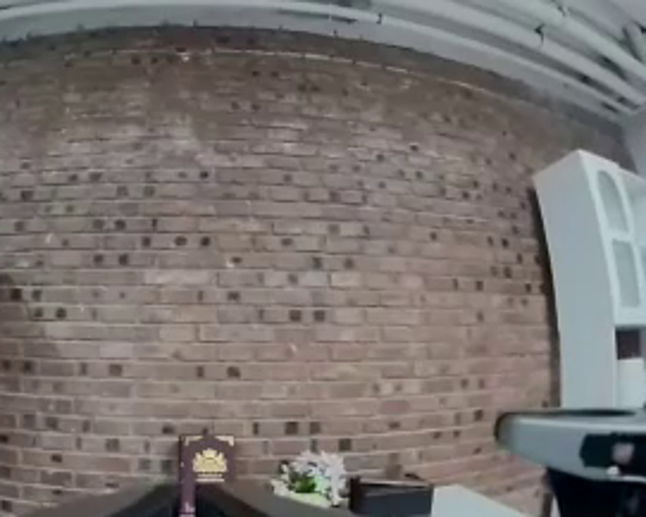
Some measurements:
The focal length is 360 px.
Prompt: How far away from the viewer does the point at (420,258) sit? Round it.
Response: 5 feet

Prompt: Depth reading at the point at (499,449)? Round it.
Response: 4 feet

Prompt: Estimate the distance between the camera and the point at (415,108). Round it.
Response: 5 feet

